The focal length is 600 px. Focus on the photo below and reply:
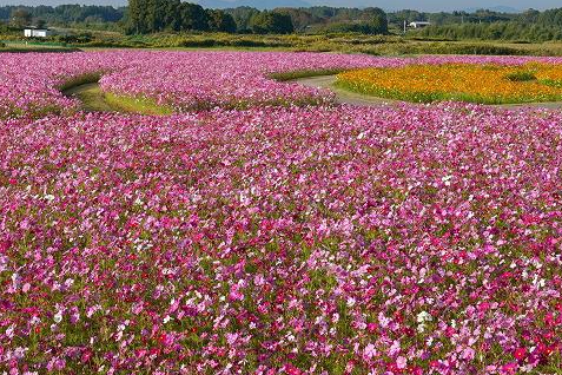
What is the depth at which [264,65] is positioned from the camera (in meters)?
41.4

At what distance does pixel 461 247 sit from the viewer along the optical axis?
826 cm

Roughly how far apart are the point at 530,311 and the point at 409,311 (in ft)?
3.78

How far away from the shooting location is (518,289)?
698cm

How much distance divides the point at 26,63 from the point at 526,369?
40147mm

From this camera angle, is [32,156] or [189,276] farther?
[32,156]

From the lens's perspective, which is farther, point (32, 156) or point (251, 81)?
point (251, 81)

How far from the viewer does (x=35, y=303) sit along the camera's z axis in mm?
6325

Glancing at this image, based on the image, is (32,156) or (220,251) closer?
(220,251)

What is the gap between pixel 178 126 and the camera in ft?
57.5

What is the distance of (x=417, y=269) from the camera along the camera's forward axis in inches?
292

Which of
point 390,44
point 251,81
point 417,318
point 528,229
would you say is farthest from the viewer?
point 390,44

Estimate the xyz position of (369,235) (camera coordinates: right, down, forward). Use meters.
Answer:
(1.24, 0.68, 8.71)

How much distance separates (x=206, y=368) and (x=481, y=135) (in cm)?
1206

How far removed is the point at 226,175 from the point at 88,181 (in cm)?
270

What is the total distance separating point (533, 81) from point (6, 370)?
35991 millimetres

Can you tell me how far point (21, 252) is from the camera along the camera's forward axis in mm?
7853

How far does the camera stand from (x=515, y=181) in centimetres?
1110

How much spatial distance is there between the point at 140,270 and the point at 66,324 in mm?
1288

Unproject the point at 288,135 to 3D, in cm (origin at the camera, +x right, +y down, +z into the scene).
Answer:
(17, -140, 1628)

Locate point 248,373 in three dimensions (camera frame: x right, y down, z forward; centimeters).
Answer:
(-30, 167, 536)

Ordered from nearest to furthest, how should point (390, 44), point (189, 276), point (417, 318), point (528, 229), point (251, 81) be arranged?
point (417, 318) → point (189, 276) → point (528, 229) → point (251, 81) → point (390, 44)

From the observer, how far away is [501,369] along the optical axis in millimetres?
5027
